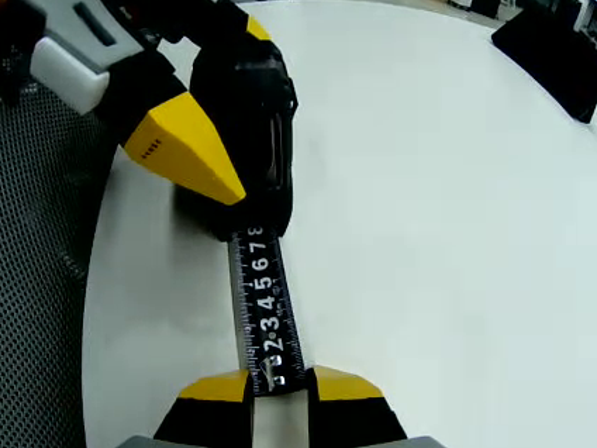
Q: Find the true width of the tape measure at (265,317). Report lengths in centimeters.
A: 2.5 cm
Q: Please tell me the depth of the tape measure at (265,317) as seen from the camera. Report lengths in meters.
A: 0.128 m
